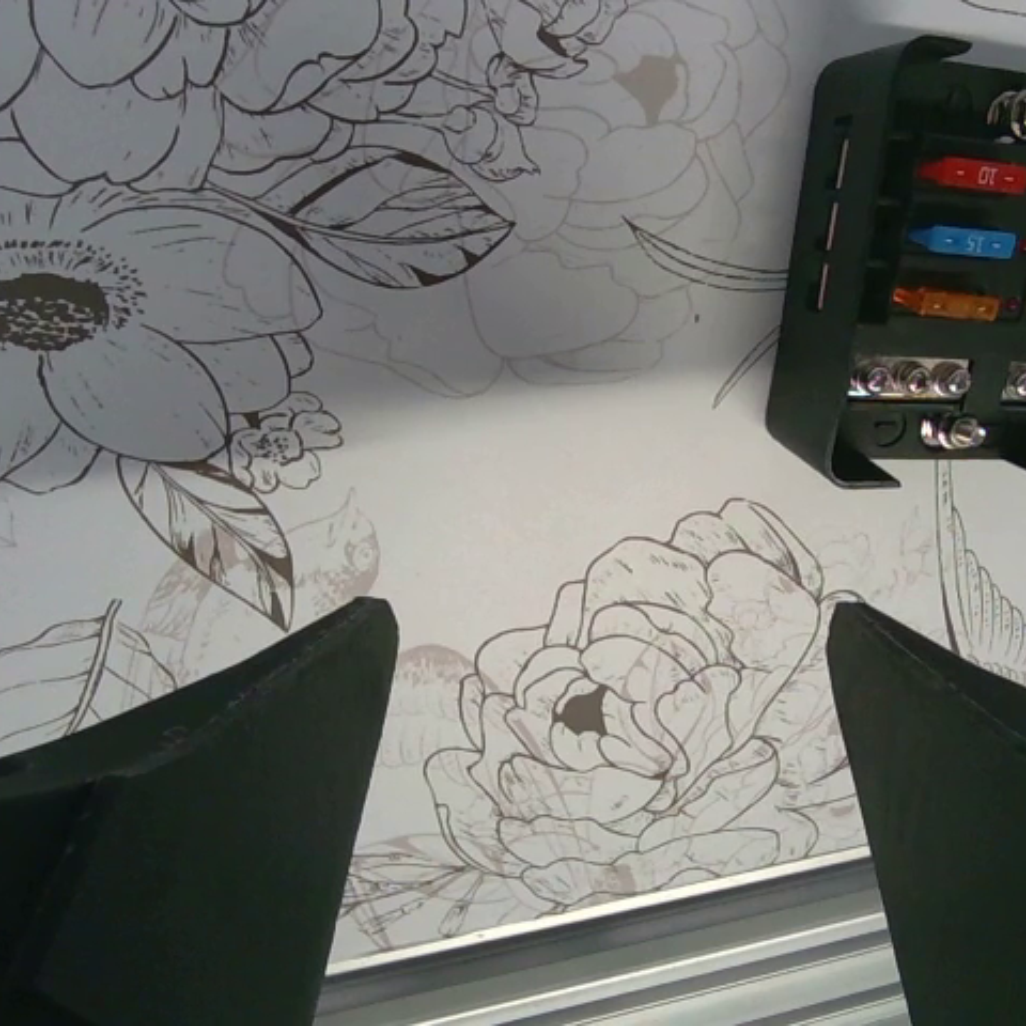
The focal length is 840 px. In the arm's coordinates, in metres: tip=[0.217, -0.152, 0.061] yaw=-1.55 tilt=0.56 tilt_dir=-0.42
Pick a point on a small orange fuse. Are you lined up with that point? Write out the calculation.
Small orange fuse: at (924, 300)
Going straight down, the gripper lands at: (531, 505)
Offset right in the picture ≈ 0.079 m
Offset up in the picture ≈ 0.049 m
Picture right, in the arm's axes = (cos(yaw), sin(yaw)) = (cos(-1.55), sin(-1.55)) = (0.021, -1.000)
Picture up, in the arm's axes = (-sin(yaw), cos(yaw)) = (1.000, 0.021)
Move = offset right × picture right + offset up × picture up = 0.079 × (0.021, -1.000) + 0.049 × (1.000, 0.021) = (0.051, -0.078) m
Target = tip + move = (0.217, -0.152) + (0.051, -0.078) = (0.268, -0.230) m
Length of the move = √(0.051² + (-0.078)²) = 0.093 m
Lined up (within 0.02 m)? 0.093 ≥ 0.02, so no
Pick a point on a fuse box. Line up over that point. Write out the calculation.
Fuse box: at (1005, 229)
Going straight down, the gripper lands at: (531, 505)
Offset right in the picture ≈ 0.100 m
Offset up in the picture ≈ 0.063 m
Picture right, in the arm's axes = (cos(yaw), sin(yaw)) = (cos(-1.55), sin(-1.55)) = (0.021, -1.000)
Picture up, in the arm's axes = (-sin(yaw), cos(yaw)) = (1.000, 0.021)
Move = offset right × picture right + offset up × picture up = 0.100 × (0.021, -1.000) + 0.063 × (1.000, 0.021) = (0.065, -0.099) m
Target = tip + move = (0.217, -0.152) + (0.065, -0.099) = (0.282, -0.251) m
Length of the move = √(0.065² + (-0.099)²) = 0.118 m
Lined up before the move (within 0.02 m)? 0.118 ≥ 0.02, so no
